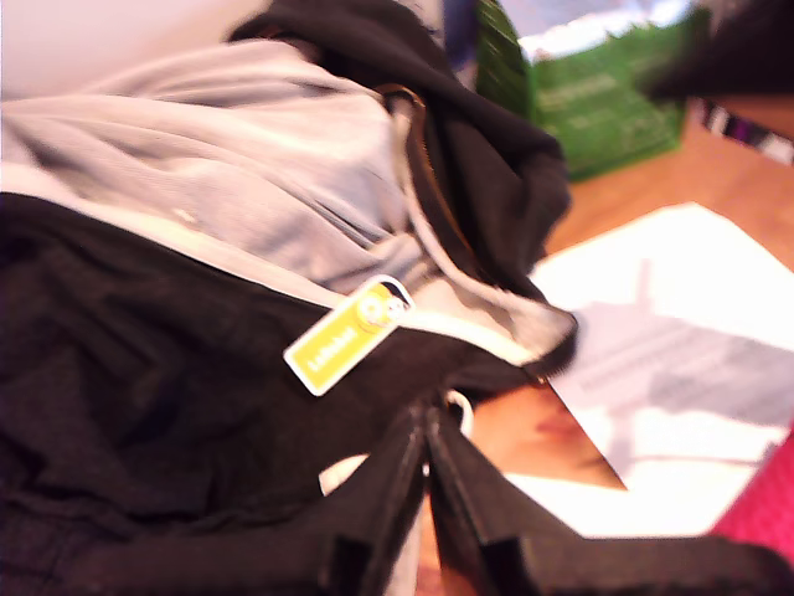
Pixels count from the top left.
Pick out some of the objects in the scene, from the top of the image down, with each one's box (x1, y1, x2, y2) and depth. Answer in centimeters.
- green plastic bag: [476, 0, 530, 118], 45.9 cm
- black and gray jacket: [0, 0, 576, 596], 31.4 cm
- green plastic bag: [527, 9, 710, 180], 45.7 cm
- white paper sheet: [532, 205, 794, 535], 37.4 cm
- yellow tag: [284, 276, 414, 396], 36.8 cm
- white ring: [447, 391, 474, 438], 33.3 cm

